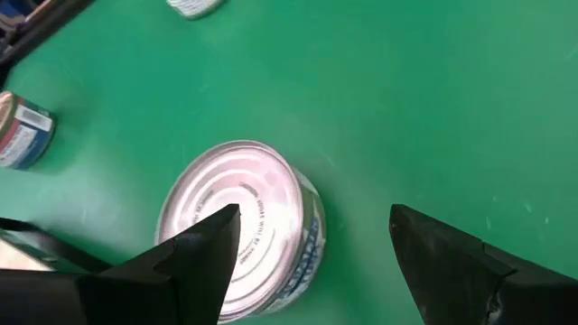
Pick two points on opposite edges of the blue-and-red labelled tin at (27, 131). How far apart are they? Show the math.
Physical size: about 7.4 cm
Edges: (27, 101), (27, 167)
Size in pixels = 167 - 101 = 66 px
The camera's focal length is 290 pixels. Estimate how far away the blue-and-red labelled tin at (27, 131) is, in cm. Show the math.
Depth = focal length * physical size / size in pixels = 290 * 7.4 / 66 = 32.5 cm
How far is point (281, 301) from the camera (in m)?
0.127
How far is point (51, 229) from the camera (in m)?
0.271
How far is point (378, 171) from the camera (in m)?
0.149
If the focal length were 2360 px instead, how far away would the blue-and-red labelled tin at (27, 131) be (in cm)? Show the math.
Depth = focal length * physical size / size in pixels = 2360 * 7.4 / 66 = 264.6 cm
